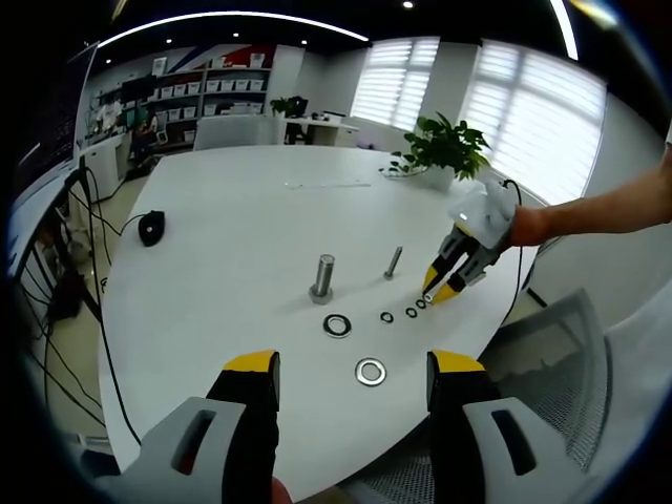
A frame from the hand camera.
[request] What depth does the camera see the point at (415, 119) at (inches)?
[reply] about 107.2 in
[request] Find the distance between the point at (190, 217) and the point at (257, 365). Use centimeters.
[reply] about 43.5 cm
